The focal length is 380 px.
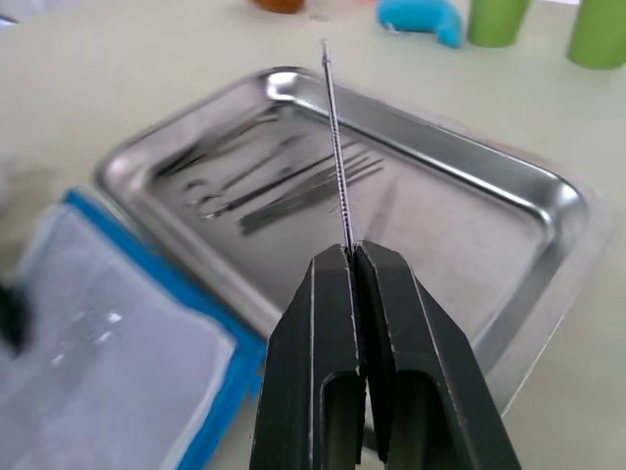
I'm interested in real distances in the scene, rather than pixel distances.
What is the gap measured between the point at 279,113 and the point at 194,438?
283 millimetres

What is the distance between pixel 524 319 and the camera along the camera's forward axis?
0.20 metres

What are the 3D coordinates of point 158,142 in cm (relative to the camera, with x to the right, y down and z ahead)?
(-12.8, -7.4, 31.7)

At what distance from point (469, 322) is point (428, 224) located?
0.07 meters

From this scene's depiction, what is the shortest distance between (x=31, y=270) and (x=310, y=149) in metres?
0.21

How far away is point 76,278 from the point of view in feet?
0.73

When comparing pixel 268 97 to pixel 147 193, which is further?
pixel 268 97

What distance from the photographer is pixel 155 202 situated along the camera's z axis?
0.30 metres

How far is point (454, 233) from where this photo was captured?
25.6 cm

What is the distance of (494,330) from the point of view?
20.6 cm

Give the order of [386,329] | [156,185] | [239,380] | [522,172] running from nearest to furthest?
[386,329], [239,380], [522,172], [156,185]

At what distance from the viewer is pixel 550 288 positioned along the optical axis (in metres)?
0.20

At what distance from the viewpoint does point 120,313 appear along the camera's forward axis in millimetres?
207

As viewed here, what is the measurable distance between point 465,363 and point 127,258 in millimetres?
197

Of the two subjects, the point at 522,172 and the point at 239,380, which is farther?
the point at 522,172

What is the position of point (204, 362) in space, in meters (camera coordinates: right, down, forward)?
(-0.050, 0.060, 0.177)

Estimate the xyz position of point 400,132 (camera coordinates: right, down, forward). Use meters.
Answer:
(0.068, -0.078, 0.304)

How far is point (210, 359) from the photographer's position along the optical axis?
0.18 m

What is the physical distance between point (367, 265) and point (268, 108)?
1.027 ft

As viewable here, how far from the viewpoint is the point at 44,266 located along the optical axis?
9.16 inches

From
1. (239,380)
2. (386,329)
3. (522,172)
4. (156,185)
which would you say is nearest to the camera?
(386,329)

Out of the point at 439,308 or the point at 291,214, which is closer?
the point at 439,308

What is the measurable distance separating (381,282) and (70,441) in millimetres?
196
